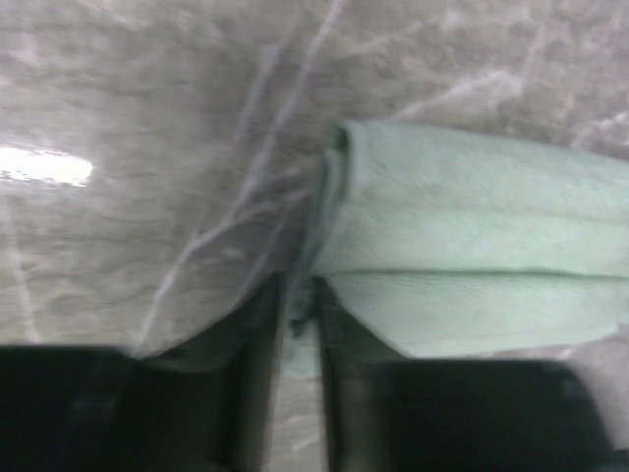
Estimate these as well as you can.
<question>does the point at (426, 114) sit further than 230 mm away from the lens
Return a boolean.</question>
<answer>false</answer>
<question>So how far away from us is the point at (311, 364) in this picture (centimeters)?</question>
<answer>18.7 cm</answer>
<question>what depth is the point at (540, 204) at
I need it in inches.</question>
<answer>7.0 in</answer>
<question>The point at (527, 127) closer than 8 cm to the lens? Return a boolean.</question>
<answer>false</answer>
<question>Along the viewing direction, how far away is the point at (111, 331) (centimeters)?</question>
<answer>15.2 cm</answer>
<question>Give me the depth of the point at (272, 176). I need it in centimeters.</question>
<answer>14.7 cm</answer>
